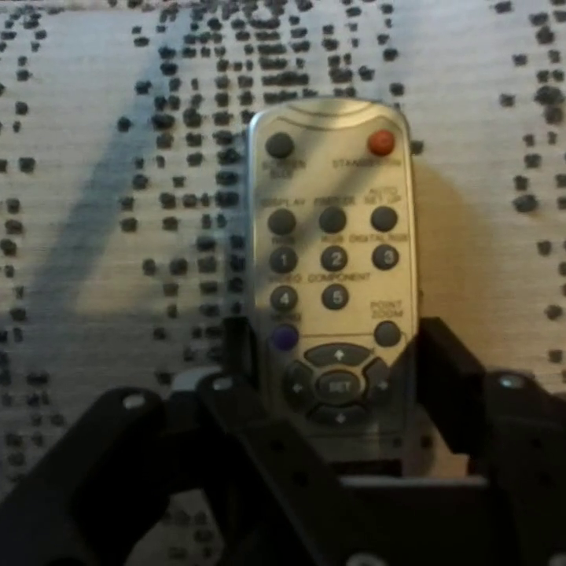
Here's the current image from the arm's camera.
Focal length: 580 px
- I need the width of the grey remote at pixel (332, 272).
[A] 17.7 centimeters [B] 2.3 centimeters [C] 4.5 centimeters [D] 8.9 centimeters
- [C] 4.5 centimeters
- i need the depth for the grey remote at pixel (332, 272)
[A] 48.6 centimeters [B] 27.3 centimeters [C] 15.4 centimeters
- [C] 15.4 centimeters
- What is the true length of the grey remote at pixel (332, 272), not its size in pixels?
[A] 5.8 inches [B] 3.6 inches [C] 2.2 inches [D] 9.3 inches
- [B] 3.6 inches
